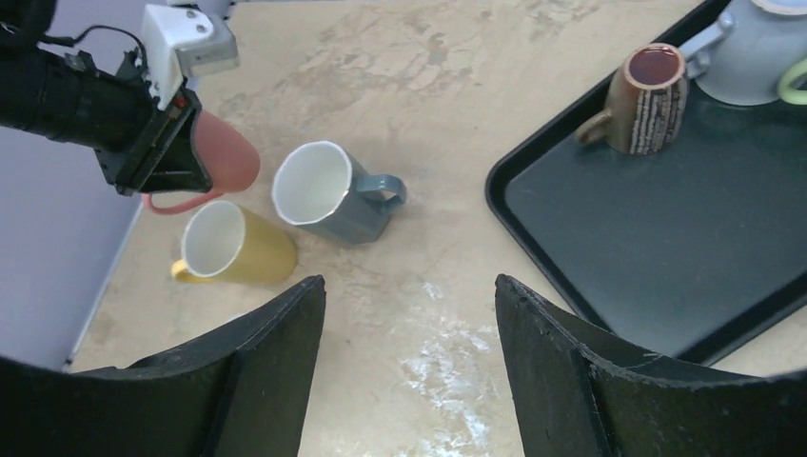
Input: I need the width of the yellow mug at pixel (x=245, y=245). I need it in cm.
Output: approximately 7.8 centimeters
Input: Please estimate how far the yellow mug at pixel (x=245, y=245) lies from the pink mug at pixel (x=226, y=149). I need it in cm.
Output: approximately 10.0 centimeters
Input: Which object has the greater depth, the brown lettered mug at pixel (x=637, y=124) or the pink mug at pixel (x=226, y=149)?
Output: the pink mug
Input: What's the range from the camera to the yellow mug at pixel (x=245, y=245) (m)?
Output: approximately 0.398 meters
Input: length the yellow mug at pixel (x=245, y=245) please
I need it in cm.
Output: approximately 11.5 centimeters
